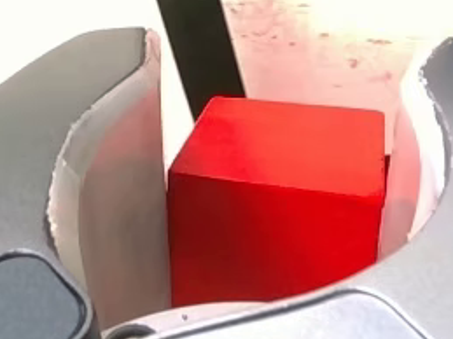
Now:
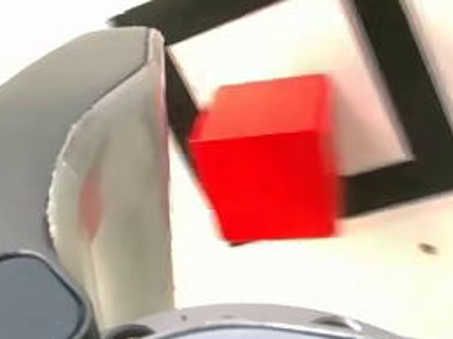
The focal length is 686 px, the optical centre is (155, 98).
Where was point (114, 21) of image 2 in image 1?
out of view
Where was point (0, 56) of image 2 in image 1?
out of view
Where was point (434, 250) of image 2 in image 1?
out of view
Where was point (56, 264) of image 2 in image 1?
on the gripper
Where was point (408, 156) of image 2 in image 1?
out of view
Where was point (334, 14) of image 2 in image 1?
out of view
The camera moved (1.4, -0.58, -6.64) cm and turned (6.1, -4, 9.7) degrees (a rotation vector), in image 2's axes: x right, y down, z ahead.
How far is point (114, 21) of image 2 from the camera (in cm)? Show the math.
Same point in image 1: out of view, so can't triangulate
Estimated depth: about 24.7 cm
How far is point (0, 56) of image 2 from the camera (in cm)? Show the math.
Same point in image 1: out of view, so can't triangulate
Estimated depth: about 26.7 cm
